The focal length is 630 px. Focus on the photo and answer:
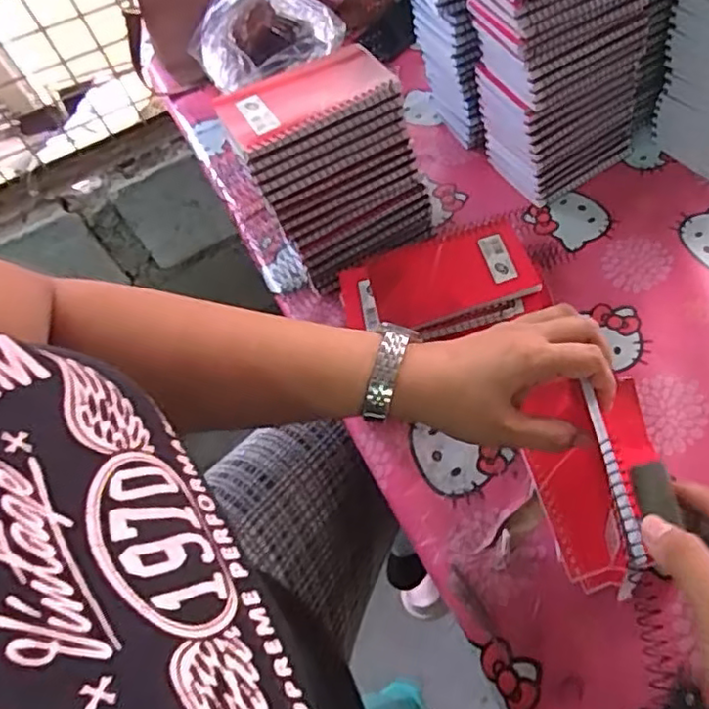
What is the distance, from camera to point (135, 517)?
260mm

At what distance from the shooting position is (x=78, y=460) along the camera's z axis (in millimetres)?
263

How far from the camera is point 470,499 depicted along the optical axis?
483mm

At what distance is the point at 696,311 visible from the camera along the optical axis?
1.666 feet

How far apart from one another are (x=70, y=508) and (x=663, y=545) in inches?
10.06

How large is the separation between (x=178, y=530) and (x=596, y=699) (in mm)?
287

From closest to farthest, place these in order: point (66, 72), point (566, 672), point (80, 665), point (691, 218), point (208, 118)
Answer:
point (80, 665) < point (566, 672) < point (691, 218) < point (208, 118) < point (66, 72)

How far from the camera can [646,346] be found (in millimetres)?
504

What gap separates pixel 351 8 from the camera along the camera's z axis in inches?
35.05

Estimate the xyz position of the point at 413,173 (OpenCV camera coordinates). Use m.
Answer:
(0.055, -0.164, 0.546)

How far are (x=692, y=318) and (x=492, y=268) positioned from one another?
0.611ft

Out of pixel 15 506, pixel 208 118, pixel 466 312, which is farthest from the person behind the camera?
pixel 208 118

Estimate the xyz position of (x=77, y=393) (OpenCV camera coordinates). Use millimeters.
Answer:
(-103, 11, 283)

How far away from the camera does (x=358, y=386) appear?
394mm

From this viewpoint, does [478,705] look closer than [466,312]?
No

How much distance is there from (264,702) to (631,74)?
0.566 metres

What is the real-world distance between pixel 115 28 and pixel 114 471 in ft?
3.037

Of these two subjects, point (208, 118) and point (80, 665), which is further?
point (208, 118)

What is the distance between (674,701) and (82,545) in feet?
1.133

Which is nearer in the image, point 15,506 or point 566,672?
point 15,506

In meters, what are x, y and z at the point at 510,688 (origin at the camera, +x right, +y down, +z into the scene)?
(0.103, 0.202, 0.416)

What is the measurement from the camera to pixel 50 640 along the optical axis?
218 millimetres

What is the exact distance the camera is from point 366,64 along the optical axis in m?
0.619
